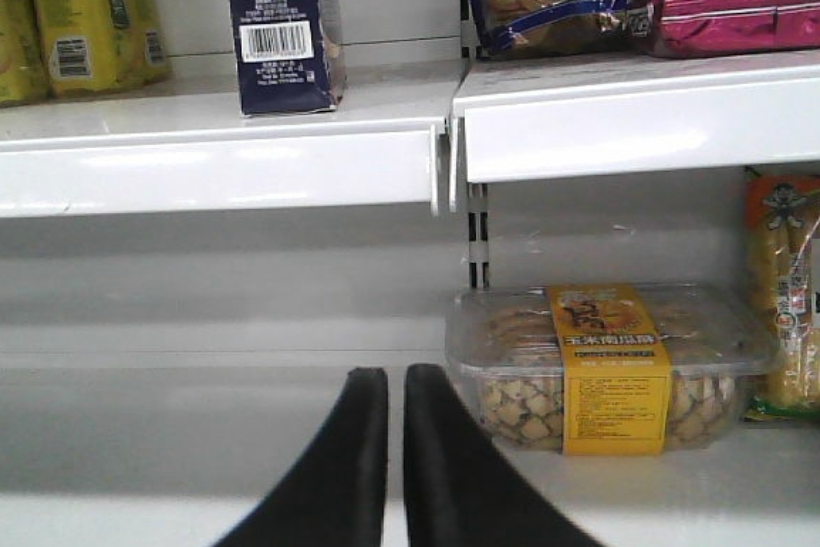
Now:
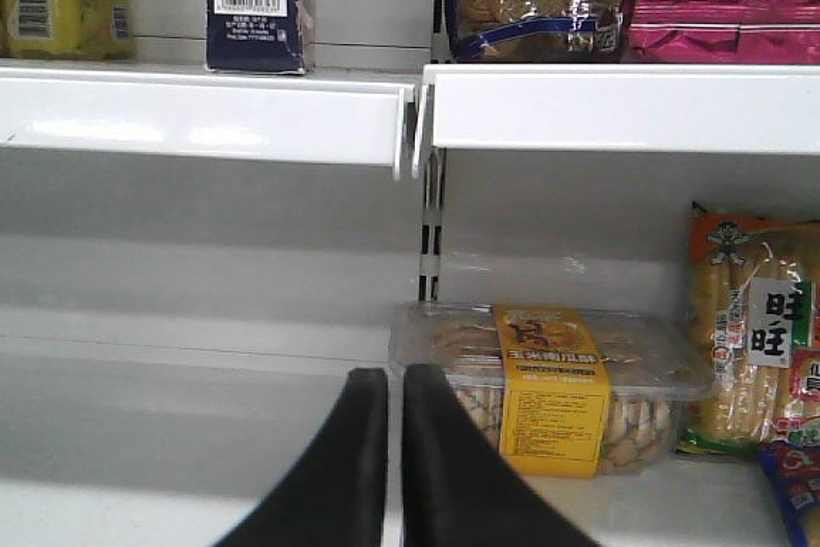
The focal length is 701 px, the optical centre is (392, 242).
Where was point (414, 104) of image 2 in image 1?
[446, 136]
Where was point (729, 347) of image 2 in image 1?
[793, 312]
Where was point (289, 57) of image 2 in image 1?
[320, 95]
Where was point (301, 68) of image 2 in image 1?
[333, 104]
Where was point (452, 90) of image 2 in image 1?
[483, 123]
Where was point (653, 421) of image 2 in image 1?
[717, 395]
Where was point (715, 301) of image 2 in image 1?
[775, 267]
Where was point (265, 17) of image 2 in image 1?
[292, 61]
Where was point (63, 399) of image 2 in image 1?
[142, 410]
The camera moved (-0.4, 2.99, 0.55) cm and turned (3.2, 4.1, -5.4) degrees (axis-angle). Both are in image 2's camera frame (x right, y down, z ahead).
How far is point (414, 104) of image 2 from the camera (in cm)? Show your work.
Same point in image 1: (446, 136)
Lens distortion: small
Corrected for the turn = (446, 136) rotated by (-3.2, -4.1, 5.4) degrees = (403, 179)
Disparity in y = 179 - 104 = 75 px
Pixels from centre = 179 - 242 = -63 px
Depth = (focal length · move down - pixels from centre · move ahead) / disparity = (701 · 2.99 - (-63) · 0.55) / 75 = (2095.99 - (-34.65)) / 75 = 2130.64 / 75 = 28.4 cm
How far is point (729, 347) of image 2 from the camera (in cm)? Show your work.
Same point in image 1: (793, 312)
Lens distortion: small
Corrected for the turn = (793, 312) rotated by (-3.2, -4.1, 5.4) degrees = (722, 383)
Disparity in y = 383 - 347 = 36 px
Pixels from centre = 383 - 242 = 141 px
Depth = (focal length · move down - pixels from centre · move ahead) / disparity = (701 · 2.99 - 141 · 0.55) / 36 = (2095.99 - 77.55) / 36 = 2018.44 / 36 = 56.1 cm
